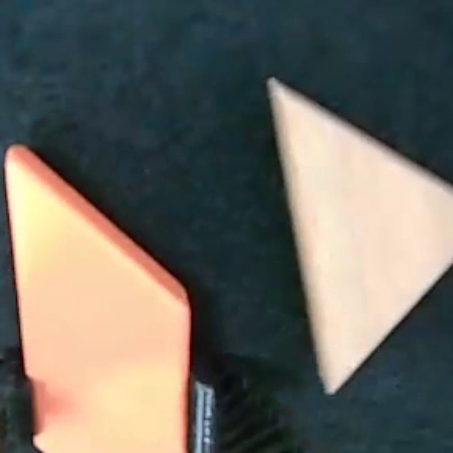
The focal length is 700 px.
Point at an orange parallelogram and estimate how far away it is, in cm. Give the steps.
Position in the image: (91, 336)
Edges: (22, 354), (190, 337)
Apparent size = sqrt((190 - 22)^2 + (354 - 337)^2) = 169 px
Physical size ≈ 2.8 cm
Depth = focal length * physical size / apparent size = 700 * 2.8 / 169 = 11.6 cm
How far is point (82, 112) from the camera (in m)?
0.10
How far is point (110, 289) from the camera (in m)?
0.11
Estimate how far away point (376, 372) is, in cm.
11.7
